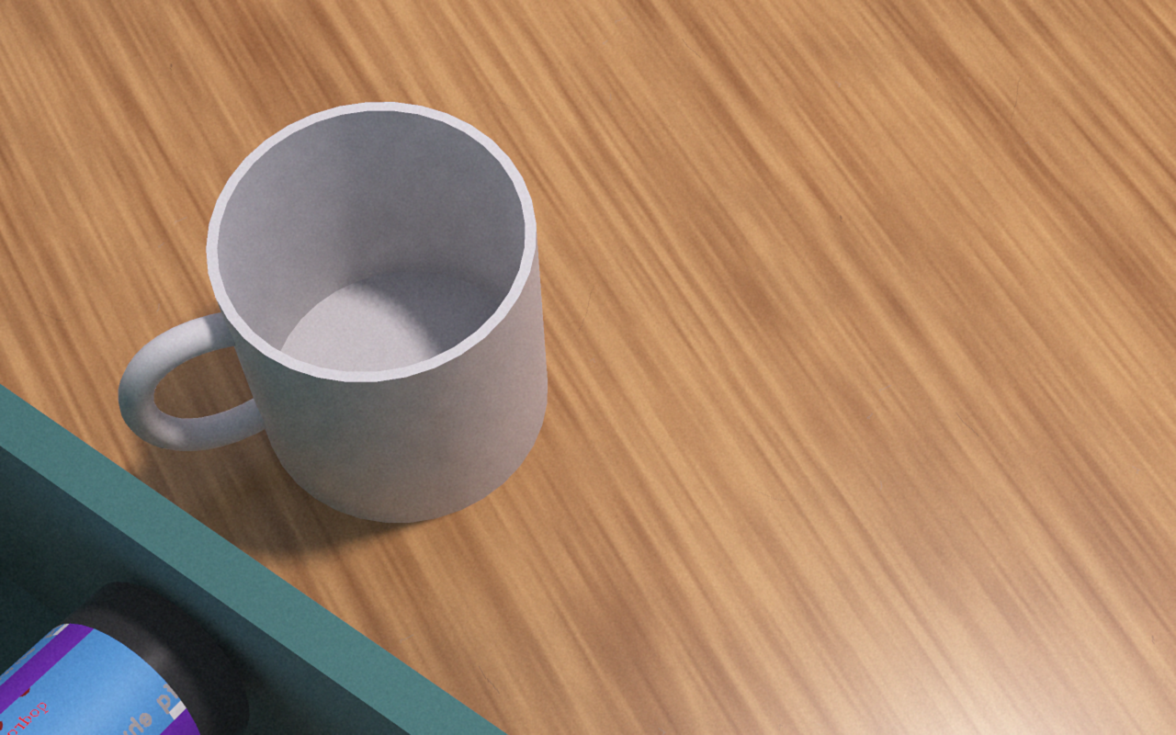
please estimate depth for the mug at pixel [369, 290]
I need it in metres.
0.614
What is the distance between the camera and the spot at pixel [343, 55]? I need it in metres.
0.664
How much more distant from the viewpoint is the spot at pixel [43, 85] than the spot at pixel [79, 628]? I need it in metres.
0.250
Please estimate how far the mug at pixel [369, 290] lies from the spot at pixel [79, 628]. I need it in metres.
0.223
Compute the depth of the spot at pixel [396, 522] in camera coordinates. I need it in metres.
0.579
